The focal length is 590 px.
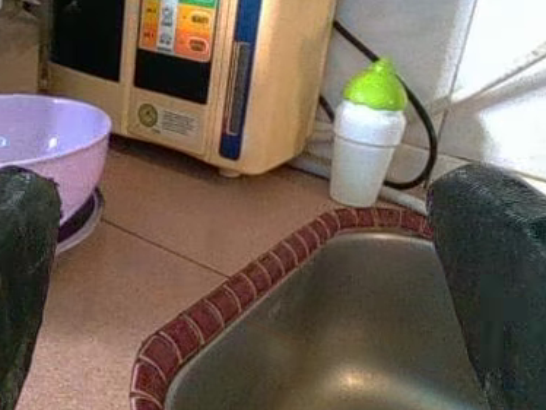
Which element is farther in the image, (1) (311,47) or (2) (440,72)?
(2) (440,72)

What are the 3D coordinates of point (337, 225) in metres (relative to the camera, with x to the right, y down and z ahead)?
(0.049, 0.015, 0.466)

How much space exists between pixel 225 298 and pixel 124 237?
8.3 centimetres

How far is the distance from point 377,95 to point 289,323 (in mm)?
182

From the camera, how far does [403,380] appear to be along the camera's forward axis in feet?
1.64

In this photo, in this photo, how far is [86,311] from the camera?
29.2 centimetres

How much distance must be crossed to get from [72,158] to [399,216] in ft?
0.96

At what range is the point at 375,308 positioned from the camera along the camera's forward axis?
19.29 inches

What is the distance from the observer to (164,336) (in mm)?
287

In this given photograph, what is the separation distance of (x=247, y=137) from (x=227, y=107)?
2.8 cm

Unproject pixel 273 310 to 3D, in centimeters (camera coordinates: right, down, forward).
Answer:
(-0.1, 6.6, 38.5)

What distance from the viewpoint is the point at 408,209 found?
50.5 centimetres

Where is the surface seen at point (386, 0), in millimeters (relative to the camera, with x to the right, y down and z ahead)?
(102, -187, 535)

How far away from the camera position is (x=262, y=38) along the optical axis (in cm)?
41.6

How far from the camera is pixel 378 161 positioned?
473 mm

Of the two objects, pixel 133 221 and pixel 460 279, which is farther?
pixel 133 221

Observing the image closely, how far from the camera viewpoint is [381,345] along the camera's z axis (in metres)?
0.50

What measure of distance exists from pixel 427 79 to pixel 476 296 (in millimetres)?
475

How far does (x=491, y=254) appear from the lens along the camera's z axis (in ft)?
0.29

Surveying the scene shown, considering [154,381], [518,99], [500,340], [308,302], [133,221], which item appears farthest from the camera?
[518,99]

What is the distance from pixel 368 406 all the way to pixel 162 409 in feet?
0.90

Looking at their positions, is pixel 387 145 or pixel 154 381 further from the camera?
pixel 387 145

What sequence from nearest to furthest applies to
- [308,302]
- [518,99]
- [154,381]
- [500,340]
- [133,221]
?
[500,340] → [154,381] → [133,221] → [308,302] → [518,99]
